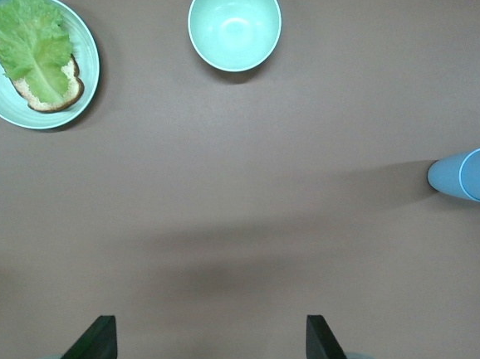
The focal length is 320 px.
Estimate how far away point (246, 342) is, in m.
0.60
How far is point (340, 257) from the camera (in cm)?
57.4
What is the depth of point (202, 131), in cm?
53.5
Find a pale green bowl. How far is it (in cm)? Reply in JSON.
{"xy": [234, 31], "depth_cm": 50.6}
